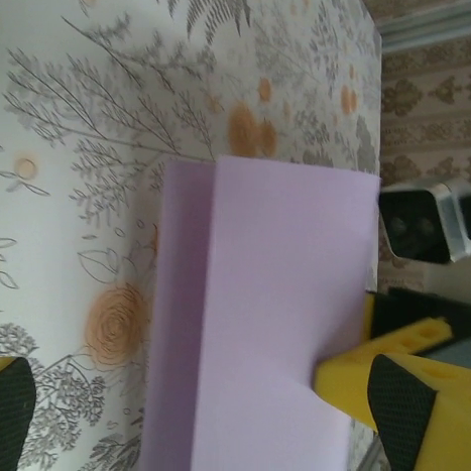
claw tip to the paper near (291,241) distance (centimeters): 8
